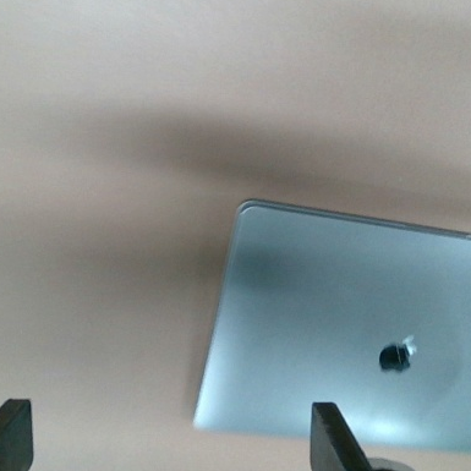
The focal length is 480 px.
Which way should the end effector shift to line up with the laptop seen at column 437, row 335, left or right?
right
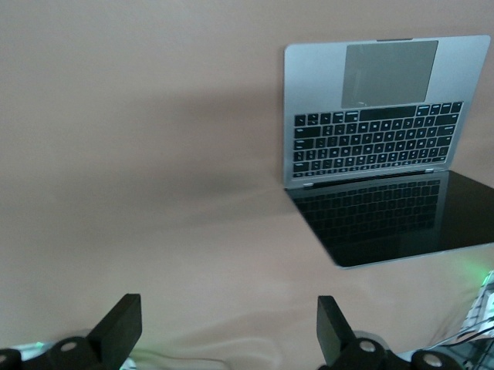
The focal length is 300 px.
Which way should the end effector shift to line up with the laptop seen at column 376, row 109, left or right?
right
